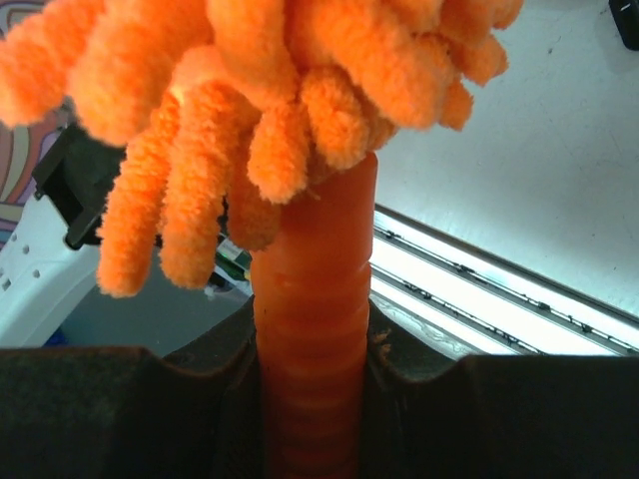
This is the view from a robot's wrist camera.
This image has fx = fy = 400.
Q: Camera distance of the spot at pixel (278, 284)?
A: about 7.8 cm
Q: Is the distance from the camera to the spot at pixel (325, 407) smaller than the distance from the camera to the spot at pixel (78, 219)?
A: yep
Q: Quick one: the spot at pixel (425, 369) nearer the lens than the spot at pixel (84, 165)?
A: yep
